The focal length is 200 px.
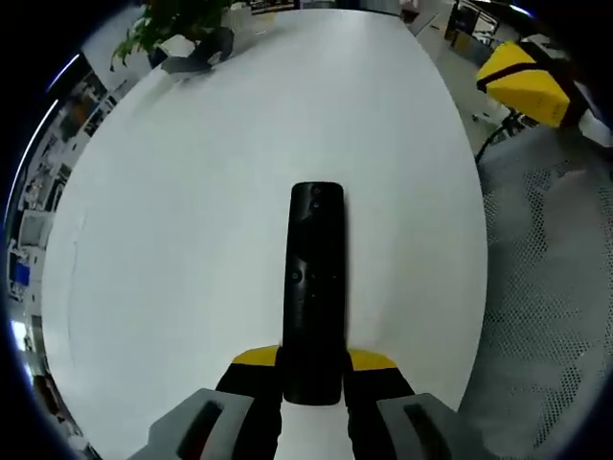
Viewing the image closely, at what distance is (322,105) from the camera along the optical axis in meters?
0.182

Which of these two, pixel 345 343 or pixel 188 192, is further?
pixel 188 192

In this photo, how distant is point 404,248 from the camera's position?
137 millimetres

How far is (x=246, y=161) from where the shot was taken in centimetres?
16.4

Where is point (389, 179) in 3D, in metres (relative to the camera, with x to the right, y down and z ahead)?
(0.060, -0.055, 0.153)

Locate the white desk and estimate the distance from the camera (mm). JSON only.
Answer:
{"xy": [192, 240], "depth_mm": 147}

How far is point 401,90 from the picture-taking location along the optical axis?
0.191m

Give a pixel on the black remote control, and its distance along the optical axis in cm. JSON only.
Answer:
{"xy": [316, 287], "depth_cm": 11.1}

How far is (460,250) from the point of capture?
0.133 metres

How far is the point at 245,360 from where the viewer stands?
0.081 m

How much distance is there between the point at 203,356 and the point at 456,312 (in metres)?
0.196

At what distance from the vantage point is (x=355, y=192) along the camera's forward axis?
15.1cm

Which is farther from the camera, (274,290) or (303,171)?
(303,171)

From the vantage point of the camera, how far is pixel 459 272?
12.9 centimetres

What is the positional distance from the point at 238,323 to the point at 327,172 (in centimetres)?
13.4

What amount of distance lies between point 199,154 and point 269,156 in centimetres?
8.5

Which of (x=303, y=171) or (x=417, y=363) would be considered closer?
(x=417, y=363)

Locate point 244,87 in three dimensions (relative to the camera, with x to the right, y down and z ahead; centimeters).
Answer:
(-10.1, -22.3, 20.6)

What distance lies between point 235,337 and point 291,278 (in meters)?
0.065
